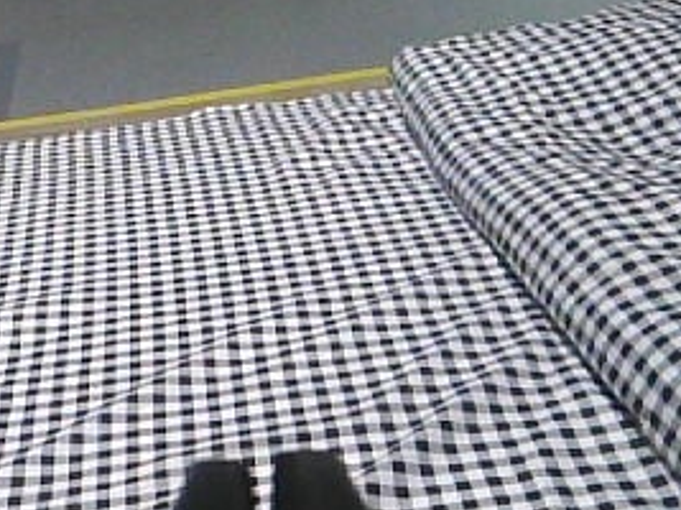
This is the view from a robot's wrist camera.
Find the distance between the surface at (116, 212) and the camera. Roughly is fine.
Somewhere near 51 in.
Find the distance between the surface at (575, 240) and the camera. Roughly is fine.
Somewhere near 40 in.
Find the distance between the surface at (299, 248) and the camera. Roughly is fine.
Somewhere near 47 in.
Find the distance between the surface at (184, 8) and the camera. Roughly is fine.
Somewhere near 152 in.
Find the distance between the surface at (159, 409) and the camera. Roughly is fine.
Somewhere near 38 in.
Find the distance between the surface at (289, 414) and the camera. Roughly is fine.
Somewhere near 37 in.
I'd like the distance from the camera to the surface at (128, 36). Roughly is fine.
I'd say 144 in.
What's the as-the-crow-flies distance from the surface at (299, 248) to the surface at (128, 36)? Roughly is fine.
They're about 103 in apart.
